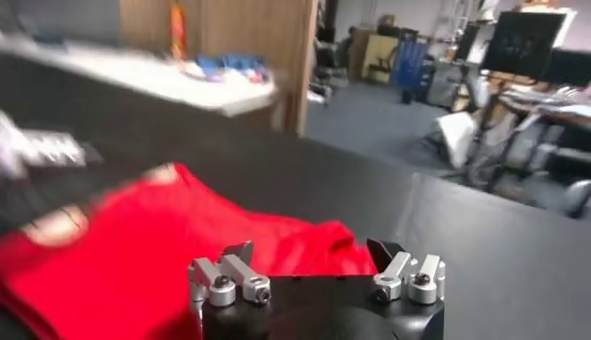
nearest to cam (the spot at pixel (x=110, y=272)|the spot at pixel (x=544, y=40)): spot at pixel (x=110, y=272)
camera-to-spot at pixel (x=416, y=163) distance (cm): 297
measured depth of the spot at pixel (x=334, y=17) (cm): 640
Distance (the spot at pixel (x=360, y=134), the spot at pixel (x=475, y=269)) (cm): 352
